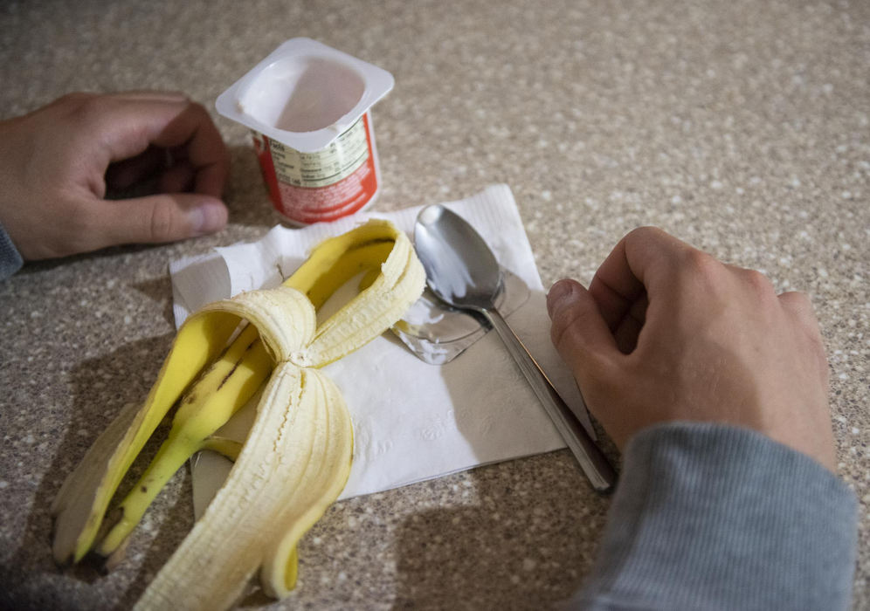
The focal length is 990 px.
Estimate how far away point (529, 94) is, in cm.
54.6
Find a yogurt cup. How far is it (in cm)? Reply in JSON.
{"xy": [312, 127], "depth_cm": 45.8}
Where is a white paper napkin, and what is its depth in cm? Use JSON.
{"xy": [403, 384], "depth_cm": 42.1}
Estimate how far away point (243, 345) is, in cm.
41.0
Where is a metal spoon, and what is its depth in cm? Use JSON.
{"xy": [479, 292], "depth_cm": 44.0}
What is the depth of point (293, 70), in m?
0.453
